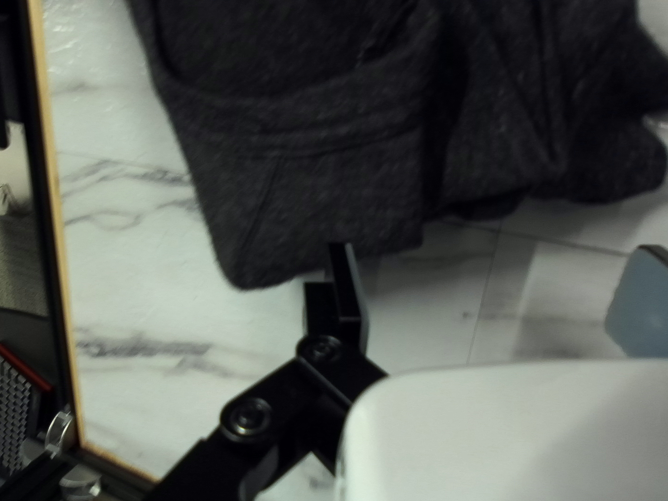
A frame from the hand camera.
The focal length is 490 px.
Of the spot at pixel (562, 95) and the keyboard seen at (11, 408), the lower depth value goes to the spot at pixel (562, 95).
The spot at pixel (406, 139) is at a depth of 6.9 inches.
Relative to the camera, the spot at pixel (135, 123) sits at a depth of 12.2 inches.
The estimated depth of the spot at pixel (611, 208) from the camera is 9.2 inches.
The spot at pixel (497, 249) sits 10.1 inches from the camera.
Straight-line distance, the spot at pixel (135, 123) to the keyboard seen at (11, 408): 29.1 inches.
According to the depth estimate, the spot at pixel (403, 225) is 7.3 inches from the camera.
